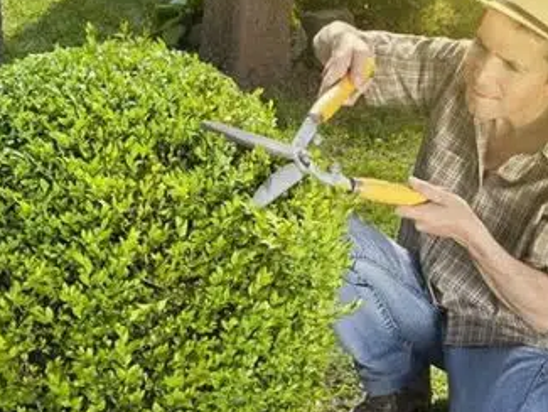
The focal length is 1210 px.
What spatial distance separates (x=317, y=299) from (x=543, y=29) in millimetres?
886

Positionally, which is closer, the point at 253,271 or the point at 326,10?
the point at 253,271

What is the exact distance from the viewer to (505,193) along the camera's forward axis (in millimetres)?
3360

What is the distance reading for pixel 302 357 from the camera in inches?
112

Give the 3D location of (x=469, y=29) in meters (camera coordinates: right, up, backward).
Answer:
(1.22, 1.10, -7.57)

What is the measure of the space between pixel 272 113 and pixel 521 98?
0.66 metres

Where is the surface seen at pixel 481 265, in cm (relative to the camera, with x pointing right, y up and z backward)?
(51, -15, -302)

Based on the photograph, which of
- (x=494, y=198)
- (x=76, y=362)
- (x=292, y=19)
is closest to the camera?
(x=76, y=362)

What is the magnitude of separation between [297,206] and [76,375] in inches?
24.5

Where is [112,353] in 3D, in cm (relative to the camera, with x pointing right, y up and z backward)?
(-34, -31, -258)

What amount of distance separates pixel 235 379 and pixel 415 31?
5.09m

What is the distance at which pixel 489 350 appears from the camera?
3.43 m

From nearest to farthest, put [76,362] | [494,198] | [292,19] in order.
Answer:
[76,362]
[494,198]
[292,19]

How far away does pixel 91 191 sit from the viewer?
2.59 metres

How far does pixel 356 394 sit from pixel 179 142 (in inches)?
68.6

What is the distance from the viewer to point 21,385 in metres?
2.63

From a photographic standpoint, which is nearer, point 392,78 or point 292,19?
point 392,78

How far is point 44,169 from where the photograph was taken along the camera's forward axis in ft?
8.62

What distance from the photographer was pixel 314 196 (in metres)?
2.79

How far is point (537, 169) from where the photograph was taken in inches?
130

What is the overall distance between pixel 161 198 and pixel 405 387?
1484 millimetres

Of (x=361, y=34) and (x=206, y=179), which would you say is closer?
(x=206, y=179)

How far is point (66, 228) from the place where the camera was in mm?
2570
